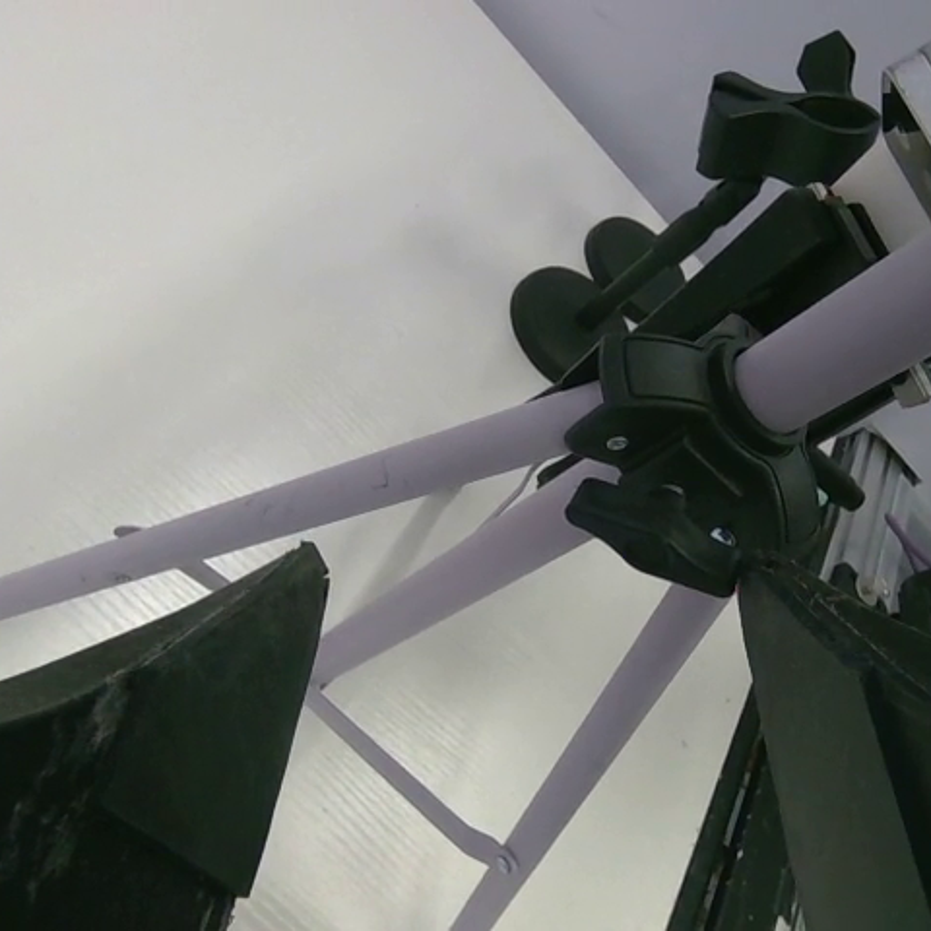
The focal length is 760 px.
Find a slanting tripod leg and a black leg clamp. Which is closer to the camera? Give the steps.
Slanting tripod leg: pixel (532, 534), depth ~ 21.1 cm
Black leg clamp: pixel (712, 493), depth ~ 15.3 cm
Compare the depths: 15.3 < 21.1
Answer: black leg clamp
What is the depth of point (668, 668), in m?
0.20
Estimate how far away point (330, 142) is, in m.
0.53
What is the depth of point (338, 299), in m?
0.48
